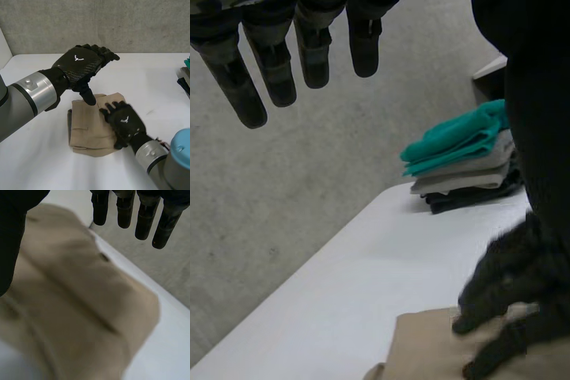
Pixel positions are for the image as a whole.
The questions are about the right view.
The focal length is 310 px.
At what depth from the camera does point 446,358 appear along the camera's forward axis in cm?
30.9

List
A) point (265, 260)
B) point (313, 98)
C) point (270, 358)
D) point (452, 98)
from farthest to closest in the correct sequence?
point (452, 98), point (313, 98), point (265, 260), point (270, 358)

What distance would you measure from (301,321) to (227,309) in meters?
0.208

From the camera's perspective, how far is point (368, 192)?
0.974 m

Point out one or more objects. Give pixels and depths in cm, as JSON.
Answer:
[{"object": "tan garment", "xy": [429, 348], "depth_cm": 33.1}]

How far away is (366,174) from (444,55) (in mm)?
846

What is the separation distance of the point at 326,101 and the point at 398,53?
458 millimetres

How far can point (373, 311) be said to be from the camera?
0.459m

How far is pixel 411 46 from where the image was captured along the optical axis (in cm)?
127.4

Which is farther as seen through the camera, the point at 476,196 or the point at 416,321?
the point at 476,196

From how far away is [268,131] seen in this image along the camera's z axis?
29.75 inches

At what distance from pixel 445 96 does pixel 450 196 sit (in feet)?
2.983

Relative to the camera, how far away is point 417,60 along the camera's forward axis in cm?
129.4

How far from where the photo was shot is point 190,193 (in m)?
0.609

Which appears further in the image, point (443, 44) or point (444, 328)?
point (443, 44)

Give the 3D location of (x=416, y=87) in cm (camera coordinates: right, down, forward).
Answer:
(14.4, -41.2, 125.3)

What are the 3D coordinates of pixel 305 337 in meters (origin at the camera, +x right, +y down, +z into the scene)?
(-0.116, 0.230, 0.477)

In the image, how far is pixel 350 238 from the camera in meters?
0.772
